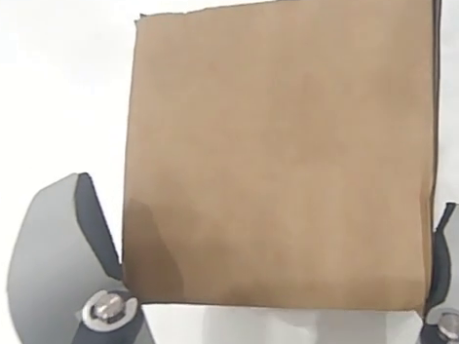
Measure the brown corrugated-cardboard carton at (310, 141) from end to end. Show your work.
Actual size ≈ 7.8 cm
Edges: (128, 137), (436, 144)
Size in the image = √((436 - 128)² + (144 - 137)²) = 308 px
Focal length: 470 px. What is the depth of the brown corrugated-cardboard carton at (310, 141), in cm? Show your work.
Distance from the camera = focal length × actual size / size in the image = 470 × 7.8 / 308 = 11.9 cm
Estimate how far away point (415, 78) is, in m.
0.111
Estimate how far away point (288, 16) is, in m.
0.120
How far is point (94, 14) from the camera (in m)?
0.270
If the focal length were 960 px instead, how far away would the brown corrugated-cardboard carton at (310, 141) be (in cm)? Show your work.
Distance from the camera = focal length × actual size / size in the image = 960 × 7.8 / 308 = 24.3 cm
